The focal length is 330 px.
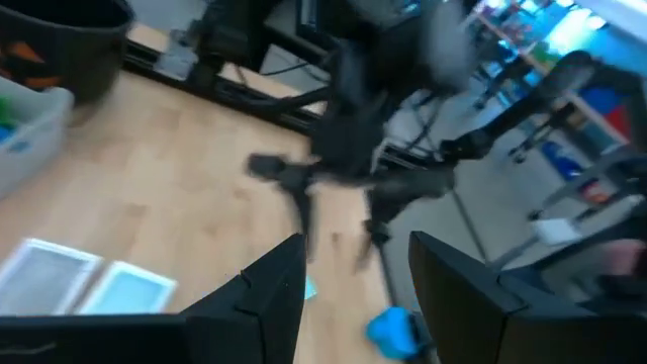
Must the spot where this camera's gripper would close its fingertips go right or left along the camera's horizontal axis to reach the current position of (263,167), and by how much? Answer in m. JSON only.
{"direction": "left", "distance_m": 0.067}

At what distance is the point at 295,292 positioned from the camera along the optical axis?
0.284 ft

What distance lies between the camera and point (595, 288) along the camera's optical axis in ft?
4.232

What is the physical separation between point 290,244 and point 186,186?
42.6 cm

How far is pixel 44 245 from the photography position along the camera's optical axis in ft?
1.061

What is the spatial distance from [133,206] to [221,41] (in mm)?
318

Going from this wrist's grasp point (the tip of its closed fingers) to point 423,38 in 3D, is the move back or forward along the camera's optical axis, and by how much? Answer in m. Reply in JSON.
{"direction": "forward", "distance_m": 0.129}

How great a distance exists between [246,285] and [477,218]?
2.971m

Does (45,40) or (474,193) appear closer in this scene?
(45,40)

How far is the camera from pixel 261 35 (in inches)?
35.35

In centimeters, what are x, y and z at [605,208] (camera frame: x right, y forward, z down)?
(264.8, 307.2, 22.3)

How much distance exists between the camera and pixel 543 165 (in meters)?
3.722

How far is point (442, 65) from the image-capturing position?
0.240 m

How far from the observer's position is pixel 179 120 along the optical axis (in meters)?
0.557

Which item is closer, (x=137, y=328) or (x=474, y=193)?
(x=137, y=328)

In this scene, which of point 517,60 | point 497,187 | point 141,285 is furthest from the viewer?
point 517,60

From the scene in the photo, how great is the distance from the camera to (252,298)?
64 mm

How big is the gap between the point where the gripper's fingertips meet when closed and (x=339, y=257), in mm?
431

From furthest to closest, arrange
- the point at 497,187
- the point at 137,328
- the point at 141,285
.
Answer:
the point at 497,187
the point at 141,285
the point at 137,328

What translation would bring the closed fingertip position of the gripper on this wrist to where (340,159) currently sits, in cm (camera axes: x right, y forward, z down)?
(0.1, 15.1, -4.0)

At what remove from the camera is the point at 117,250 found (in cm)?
37.1

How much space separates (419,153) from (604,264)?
0.975 metres

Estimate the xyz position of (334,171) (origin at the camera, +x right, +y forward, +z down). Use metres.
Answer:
(0.007, 0.292, -0.012)

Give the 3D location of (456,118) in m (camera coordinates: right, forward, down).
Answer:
(1.598, 3.999, -0.815)

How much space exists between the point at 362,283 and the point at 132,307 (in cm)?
31.7

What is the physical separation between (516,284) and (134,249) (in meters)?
0.414
